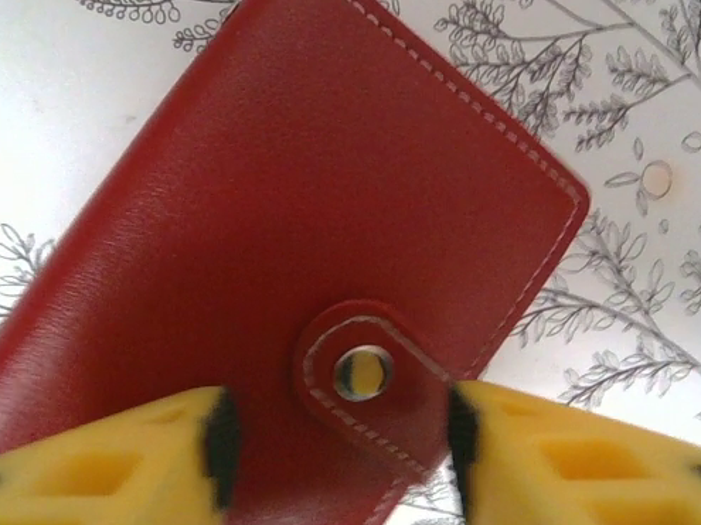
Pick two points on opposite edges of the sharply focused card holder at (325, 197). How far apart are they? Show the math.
Physical size ≈ 7.5 cm
Edges: (85, 208), (437, 464)
Size in the image = √((437 - 85)² + (464 - 208)²) = 435 px
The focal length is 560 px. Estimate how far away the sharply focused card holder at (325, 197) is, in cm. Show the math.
Depth = focal length × physical size / size in the image = 560 × 7.5 / 435 = 9.7 cm
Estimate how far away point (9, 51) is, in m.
0.093
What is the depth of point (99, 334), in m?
0.086
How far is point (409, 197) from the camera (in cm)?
9.5
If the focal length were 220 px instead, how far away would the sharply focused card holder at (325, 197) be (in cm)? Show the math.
Depth = focal length × physical size / size in the image = 220 × 7.5 / 435 = 3.8 cm
